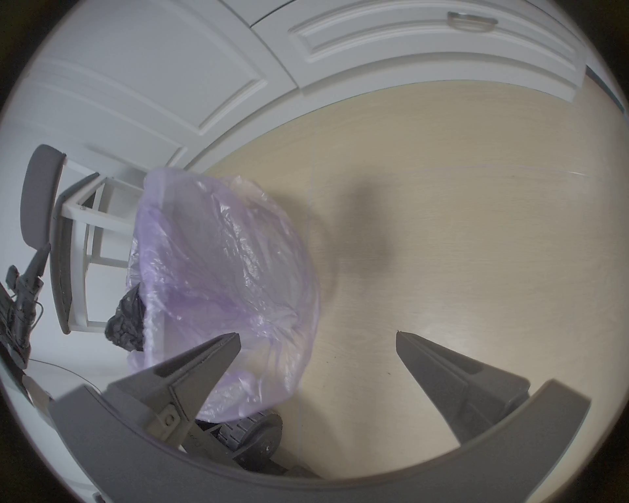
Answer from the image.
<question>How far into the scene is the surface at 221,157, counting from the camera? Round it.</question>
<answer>0.57m</answer>
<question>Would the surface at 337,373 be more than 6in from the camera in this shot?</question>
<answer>Yes</answer>
